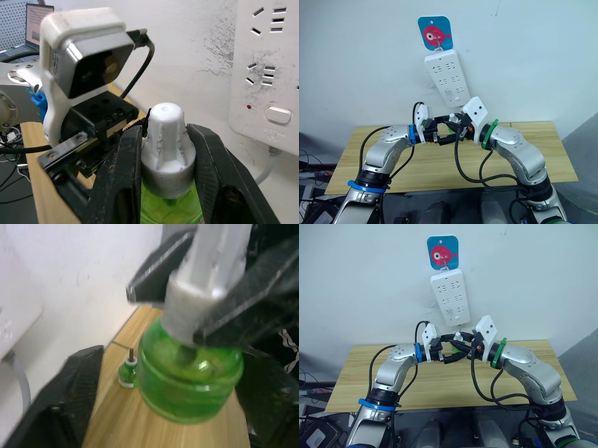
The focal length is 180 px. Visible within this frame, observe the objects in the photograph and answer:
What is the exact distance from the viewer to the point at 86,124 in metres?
0.121

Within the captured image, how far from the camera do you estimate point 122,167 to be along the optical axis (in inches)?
2.56

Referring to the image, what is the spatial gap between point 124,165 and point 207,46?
0.221m

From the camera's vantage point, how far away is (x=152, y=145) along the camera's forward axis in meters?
0.080

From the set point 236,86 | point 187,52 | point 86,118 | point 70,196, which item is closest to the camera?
point 70,196

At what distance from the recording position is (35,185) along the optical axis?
34.5cm

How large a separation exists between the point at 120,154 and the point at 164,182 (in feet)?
0.078

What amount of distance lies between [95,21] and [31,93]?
0.356 feet

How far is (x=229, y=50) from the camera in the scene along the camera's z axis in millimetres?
216

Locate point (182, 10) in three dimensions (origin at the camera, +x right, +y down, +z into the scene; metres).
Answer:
(0.044, -0.139, 0.250)

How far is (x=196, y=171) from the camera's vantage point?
0.267 feet

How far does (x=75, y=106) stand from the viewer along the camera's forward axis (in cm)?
12.8

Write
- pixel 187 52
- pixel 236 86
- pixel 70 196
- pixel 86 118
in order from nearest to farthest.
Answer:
1. pixel 70 196
2. pixel 86 118
3. pixel 236 86
4. pixel 187 52

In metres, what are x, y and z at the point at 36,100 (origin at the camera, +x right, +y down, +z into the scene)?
(-0.089, -0.009, 0.141)

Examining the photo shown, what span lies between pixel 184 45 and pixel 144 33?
0.545 feet

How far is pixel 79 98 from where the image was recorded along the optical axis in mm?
127

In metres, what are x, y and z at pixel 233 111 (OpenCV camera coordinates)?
(0.086, -0.001, 0.188)

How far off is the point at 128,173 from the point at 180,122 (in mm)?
29

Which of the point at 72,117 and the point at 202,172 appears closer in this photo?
the point at 202,172

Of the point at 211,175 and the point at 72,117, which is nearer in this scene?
the point at 211,175

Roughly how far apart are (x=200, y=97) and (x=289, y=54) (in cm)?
16.4

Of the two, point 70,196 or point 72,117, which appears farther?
point 72,117

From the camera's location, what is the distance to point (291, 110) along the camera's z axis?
14.5cm
